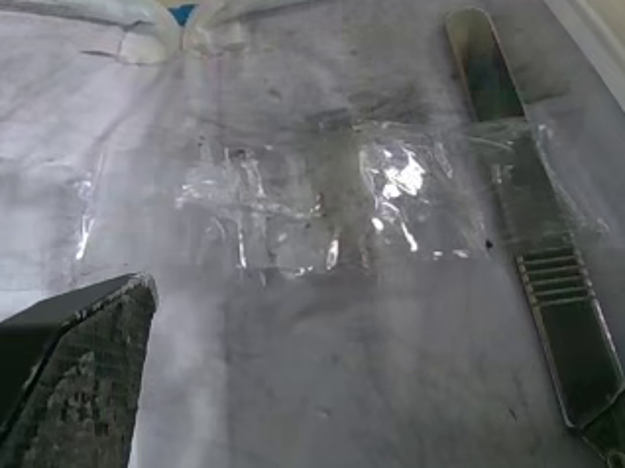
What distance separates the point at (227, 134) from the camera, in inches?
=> Close to 5.2 in.
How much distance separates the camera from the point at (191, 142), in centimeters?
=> I'd say 13.2 cm.
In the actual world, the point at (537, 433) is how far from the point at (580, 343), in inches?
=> approx 0.5 in
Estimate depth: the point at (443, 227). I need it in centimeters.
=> Depth: 11.3 cm.
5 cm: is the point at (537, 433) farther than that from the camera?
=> yep
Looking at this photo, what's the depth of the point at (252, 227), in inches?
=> Approximately 4.7 in.
